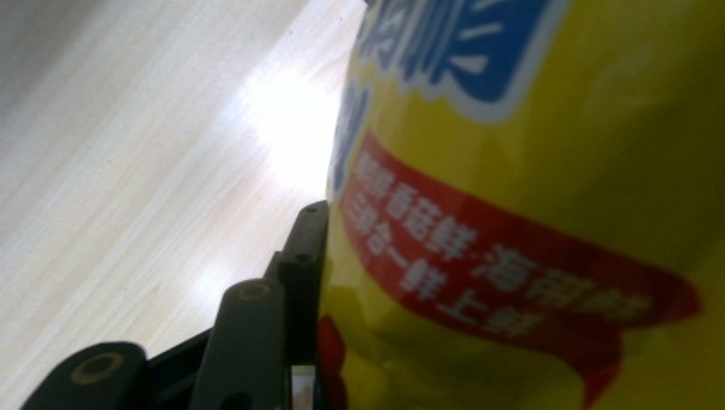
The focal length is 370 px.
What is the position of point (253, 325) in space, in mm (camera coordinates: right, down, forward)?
(-20, 22, 68)

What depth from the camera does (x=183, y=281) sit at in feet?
1.02

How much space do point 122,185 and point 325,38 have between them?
0.16 m

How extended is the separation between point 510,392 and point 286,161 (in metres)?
0.29

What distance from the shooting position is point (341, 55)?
11.25 inches

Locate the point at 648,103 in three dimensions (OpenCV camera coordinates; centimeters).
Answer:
(3.2, -1.1, 4.1)

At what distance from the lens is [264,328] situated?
0.07 m

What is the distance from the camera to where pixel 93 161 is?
0.570 feet

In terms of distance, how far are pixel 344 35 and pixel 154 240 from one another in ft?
0.64

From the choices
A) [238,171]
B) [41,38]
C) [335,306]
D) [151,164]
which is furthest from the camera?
[238,171]

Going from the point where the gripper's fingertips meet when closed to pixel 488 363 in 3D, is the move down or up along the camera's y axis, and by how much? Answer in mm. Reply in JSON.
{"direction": "down", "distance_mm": 18}

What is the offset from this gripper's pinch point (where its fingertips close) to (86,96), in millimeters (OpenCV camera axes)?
(-122, -51, 40)

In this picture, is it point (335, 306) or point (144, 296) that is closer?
point (335, 306)

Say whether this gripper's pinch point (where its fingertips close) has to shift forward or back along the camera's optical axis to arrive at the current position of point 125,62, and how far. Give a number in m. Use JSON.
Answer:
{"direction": "forward", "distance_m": 0.044}

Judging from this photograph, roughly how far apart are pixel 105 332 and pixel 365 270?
0.974 ft

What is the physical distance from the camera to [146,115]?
0.594 feet

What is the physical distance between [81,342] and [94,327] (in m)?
0.01

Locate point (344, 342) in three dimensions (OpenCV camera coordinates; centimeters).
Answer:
(-0.3, 2.6, 6.9)

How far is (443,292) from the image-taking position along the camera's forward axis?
0.05 meters

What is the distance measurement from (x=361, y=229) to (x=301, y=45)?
21.1 cm

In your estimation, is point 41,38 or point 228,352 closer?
point 228,352

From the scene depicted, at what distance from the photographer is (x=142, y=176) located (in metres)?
0.20

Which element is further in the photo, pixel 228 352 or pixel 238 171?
pixel 238 171

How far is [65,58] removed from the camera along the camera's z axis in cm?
13.7

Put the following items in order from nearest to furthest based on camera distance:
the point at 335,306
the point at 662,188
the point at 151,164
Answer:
the point at 662,188 → the point at 335,306 → the point at 151,164

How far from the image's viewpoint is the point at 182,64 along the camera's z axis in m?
0.18

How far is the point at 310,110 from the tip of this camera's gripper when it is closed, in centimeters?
21.5
